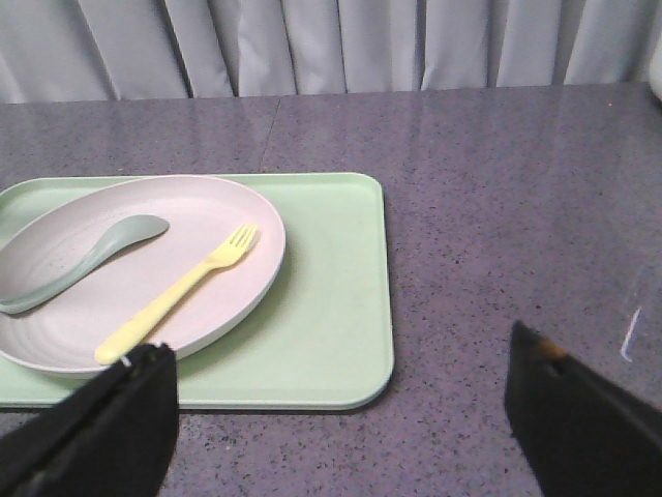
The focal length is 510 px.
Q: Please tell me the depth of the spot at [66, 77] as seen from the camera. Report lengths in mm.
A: It's about 709 millimeters away.
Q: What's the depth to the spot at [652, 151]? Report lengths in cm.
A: Roughly 53.6 centimeters from the viewpoint.
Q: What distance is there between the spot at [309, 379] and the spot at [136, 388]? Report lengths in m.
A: Close to 0.237 meters.
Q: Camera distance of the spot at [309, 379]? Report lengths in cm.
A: The depth is 32.4 centimeters.
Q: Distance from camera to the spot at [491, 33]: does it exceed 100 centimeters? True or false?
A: false
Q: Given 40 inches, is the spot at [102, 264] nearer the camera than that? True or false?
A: true
